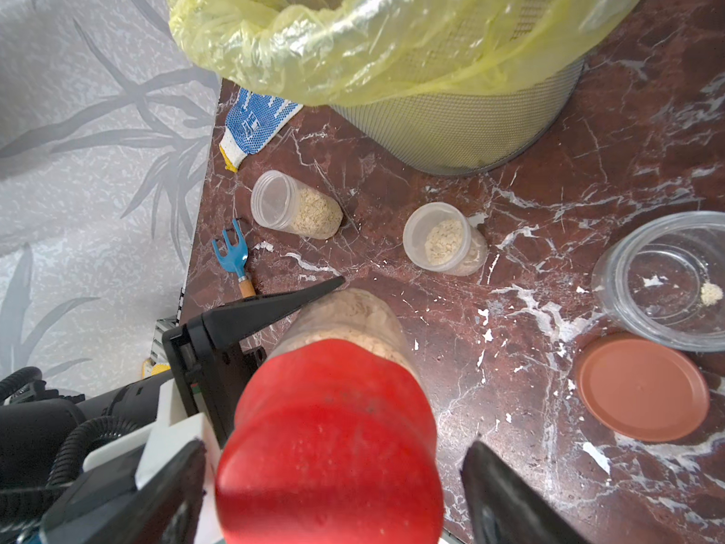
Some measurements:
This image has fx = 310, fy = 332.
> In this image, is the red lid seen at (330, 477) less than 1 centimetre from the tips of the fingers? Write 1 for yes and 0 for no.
0
